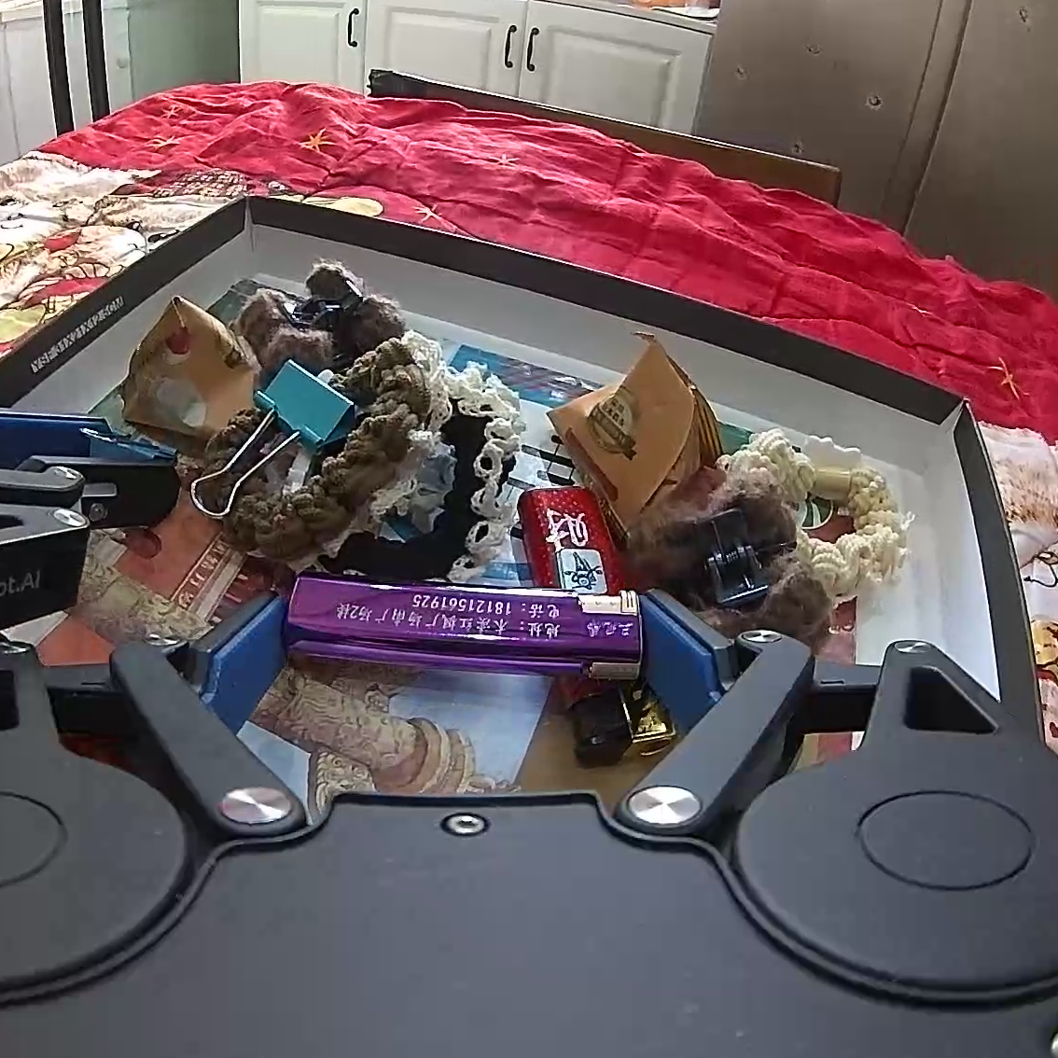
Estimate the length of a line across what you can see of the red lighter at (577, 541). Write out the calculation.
Physical size: about 2.4 cm
Endpoints: (527, 553), (610, 534)
Size in the image = sqrt((610 - 527)^2 + (553 - 534)^2) = 85 px
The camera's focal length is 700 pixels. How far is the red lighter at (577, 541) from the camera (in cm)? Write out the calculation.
Distance = focal length * physical size / size in the image = 700 * 2.4 / 85 = 19.8 cm
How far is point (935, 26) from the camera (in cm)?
83.9
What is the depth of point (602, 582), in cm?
17.5
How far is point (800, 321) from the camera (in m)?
0.325
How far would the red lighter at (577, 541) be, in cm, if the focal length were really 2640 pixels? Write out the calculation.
Distance = focal length * physical size / size in the image = 2640 * 2.4 / 85 = 74.5 cm
